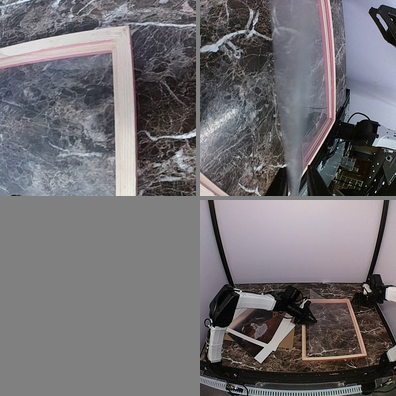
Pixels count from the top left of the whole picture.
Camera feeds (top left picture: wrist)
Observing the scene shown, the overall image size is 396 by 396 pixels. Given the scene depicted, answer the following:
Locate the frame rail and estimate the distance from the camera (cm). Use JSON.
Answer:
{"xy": [125, 138], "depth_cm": 18.1}

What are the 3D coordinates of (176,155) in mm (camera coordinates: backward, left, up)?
(-186, -75, -54)

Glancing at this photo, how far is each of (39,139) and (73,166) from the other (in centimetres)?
5.0

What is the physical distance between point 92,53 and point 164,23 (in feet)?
0.282

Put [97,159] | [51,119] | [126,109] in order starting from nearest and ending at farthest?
1. [126,109]
2. [97,159]
3. [51,119]

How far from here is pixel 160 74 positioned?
203mm

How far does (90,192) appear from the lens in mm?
201

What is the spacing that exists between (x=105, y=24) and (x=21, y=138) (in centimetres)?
16.4

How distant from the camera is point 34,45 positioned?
0.738 feet

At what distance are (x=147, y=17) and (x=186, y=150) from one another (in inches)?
5.73

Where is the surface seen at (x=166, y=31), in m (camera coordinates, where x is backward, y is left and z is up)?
(-0.208, -0.073, 0.071)

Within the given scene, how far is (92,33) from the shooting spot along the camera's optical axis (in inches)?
8.14

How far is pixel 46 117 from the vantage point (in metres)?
0.227

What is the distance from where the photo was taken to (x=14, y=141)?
9.23 inches

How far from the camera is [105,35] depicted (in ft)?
0.666

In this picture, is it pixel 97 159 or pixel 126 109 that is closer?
pixel 126 109

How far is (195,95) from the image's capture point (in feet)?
0.624

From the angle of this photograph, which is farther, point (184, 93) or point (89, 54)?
point (89, 54)
